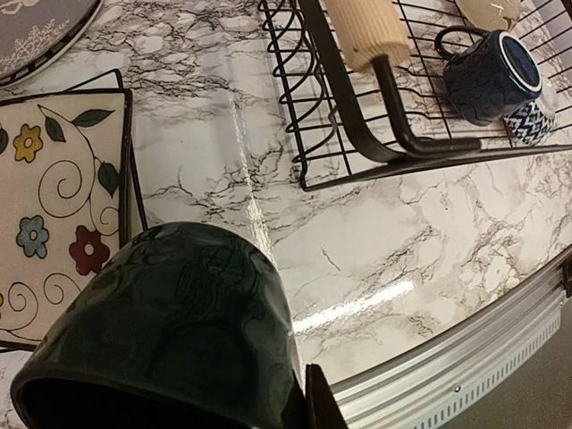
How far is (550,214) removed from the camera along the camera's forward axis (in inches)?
14.31

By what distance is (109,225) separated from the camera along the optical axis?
0.200 metres

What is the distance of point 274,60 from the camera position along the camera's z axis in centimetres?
26.6

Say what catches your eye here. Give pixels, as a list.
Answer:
- glossy dark ceramic mug (170,331)

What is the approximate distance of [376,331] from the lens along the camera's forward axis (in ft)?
0.905

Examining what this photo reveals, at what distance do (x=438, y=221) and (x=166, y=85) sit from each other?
0.305m

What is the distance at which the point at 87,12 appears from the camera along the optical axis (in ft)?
0.643

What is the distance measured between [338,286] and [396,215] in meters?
0.091

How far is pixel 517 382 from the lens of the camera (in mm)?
332

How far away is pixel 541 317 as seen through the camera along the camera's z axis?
34.9 centimetres

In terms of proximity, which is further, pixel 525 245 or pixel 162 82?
pixel 525 245

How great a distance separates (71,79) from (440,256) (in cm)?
42.1

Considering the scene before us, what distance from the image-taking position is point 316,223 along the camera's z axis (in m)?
0.266

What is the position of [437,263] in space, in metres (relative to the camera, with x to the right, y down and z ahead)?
(0.157, 0.046, 0.297)

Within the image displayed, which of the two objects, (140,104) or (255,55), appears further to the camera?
(255,55)

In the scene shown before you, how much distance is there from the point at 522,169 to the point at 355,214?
0.295m

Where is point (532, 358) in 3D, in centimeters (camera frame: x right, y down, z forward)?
(38.6, 22.2, 34.2)
